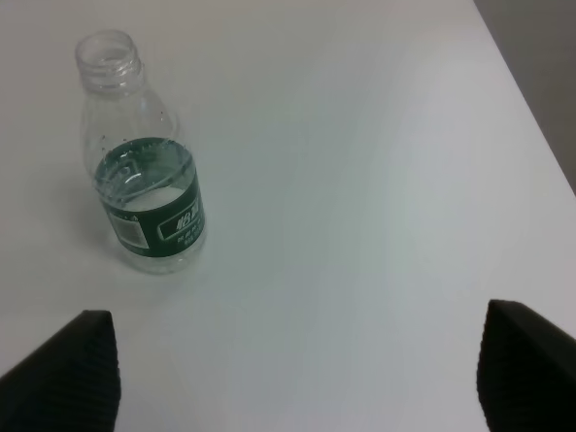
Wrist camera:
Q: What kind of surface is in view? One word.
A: Tabletop
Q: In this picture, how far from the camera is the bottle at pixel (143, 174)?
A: The bottle at pixel (143, 174) sits about 32.2 centimeters away.
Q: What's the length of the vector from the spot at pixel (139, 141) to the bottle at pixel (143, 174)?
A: Around 2.0 centimeters, point to point.
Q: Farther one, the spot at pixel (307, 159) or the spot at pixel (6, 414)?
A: The spot at pixel (307, 159).
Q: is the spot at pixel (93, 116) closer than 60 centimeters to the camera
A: Yes
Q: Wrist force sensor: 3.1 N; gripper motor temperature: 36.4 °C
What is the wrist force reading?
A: It reads 3.1 N.
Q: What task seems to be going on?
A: The gripper seems to be approaching an object on a table, perhaps to pick it up.
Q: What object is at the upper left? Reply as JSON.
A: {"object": "plastic bottle"}
